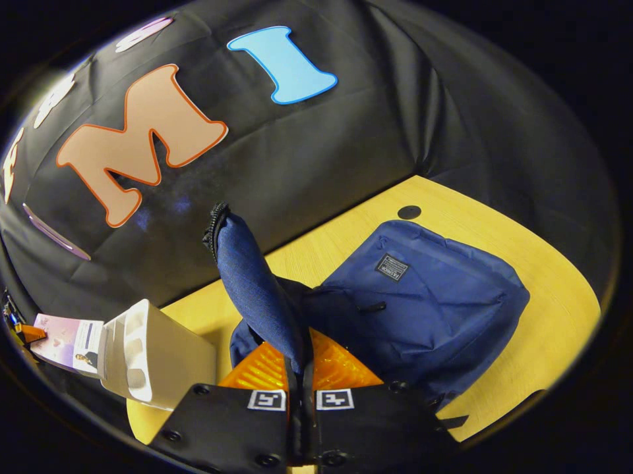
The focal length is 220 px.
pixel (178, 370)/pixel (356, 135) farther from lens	Pixel (356, 135)
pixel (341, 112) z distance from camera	0.351 metres
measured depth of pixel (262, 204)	0.416 metres
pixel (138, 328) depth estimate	0.238 metres
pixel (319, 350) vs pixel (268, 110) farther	Pixel (268, 110)
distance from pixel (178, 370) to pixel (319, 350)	0.296 metres
